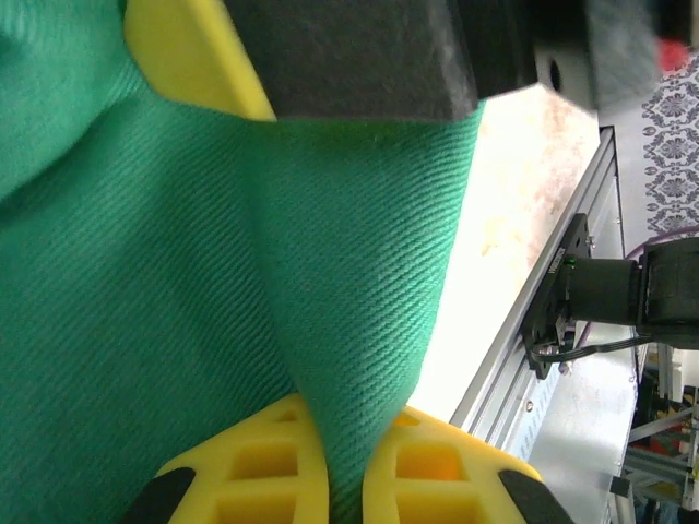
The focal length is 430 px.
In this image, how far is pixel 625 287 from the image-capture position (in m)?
0.377

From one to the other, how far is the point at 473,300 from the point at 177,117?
243mm

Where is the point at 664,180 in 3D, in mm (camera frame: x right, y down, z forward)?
(462, -122, 609)

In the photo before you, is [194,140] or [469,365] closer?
[194,140]

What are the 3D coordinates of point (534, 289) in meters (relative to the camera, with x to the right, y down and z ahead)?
(0.175, 0.022, 0.390)

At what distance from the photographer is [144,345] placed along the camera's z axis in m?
0.096

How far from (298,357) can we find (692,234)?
0.762m

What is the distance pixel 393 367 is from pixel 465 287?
0.753 ft

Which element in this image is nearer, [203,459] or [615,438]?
[203,459]

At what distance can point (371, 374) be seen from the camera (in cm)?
6.9

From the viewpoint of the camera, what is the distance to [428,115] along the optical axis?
63mm

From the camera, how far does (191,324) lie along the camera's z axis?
9.9 cm

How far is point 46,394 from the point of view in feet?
0.288

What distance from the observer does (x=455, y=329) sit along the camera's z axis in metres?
0.280

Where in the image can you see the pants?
(218,273)

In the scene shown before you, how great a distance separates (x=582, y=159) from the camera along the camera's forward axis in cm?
49.5

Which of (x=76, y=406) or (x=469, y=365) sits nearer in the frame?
(x=76, y=406)
